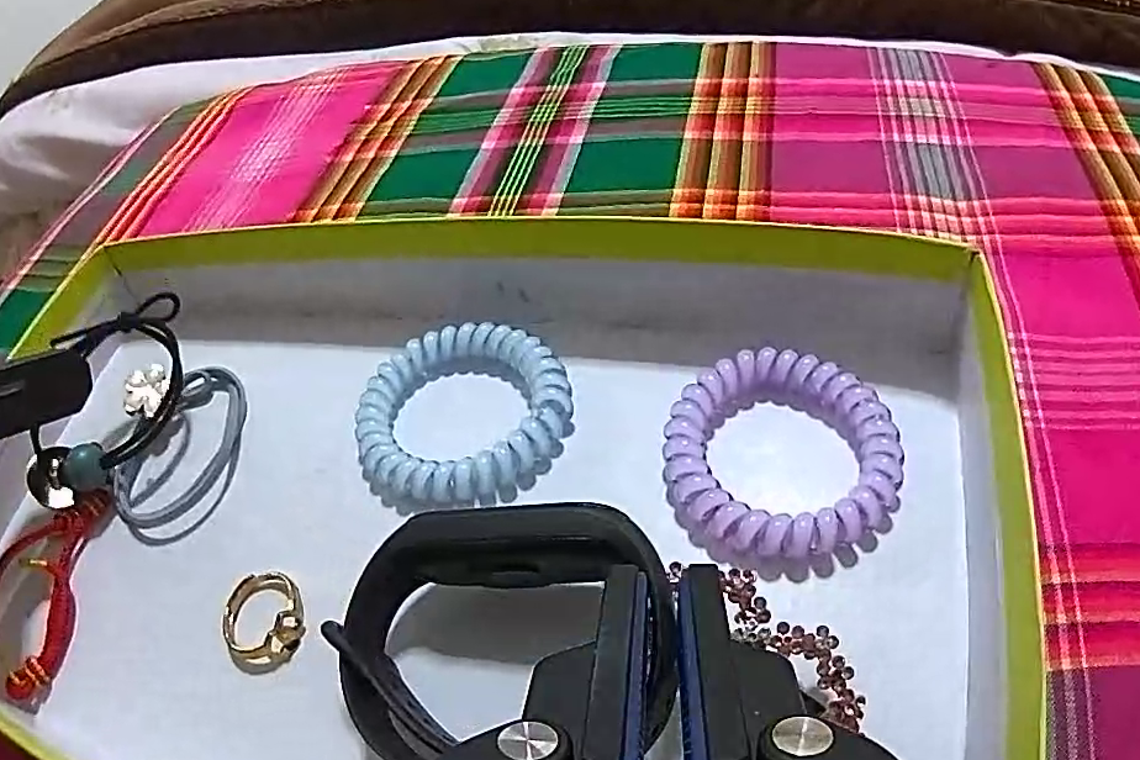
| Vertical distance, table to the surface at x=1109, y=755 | 0.0 centimetres |
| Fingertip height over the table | 1.8 centimetres |
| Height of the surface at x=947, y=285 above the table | 2.3 centimetres |
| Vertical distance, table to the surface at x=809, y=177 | 0.0 centimetres |
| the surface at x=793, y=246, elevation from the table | 2.7 centimetres |
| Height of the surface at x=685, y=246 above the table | 2.6 centimetres |
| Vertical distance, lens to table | 14.1 centimetres |
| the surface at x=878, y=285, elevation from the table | 2.0 centimetres |
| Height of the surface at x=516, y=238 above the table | 2.6 centimetres |
